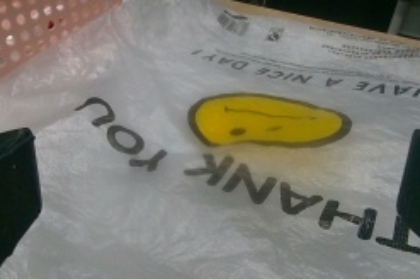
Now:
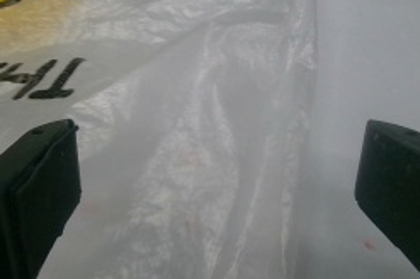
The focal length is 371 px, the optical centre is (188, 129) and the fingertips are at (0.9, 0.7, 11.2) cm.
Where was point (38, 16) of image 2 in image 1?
[335, 162]
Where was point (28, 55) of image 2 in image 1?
[337, 195]
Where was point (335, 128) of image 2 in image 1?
out of view
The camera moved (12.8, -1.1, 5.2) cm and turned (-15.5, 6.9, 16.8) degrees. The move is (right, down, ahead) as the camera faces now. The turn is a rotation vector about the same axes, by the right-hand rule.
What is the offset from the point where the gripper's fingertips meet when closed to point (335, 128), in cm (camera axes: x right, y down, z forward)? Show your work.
Same point in image 1: out of view, so can't triangulate
Depth ~ 13.2 cm
Right of the camera = (x - centre x) * depth / focal length = (335 - 188) * 13.2 / 371 = 5.2 cm
Down from the camera = (y - centre y) * depth / focal length = (128 - 129) * 13.2 / 371 = 0.0 cm
Offset = (right, down, depth) - fingertips = (5.2, 0.0, 13.2) - (0.9, 0.7, 11.2) = (4.3, -0.7, 2.0) cm
Between the fingers? no
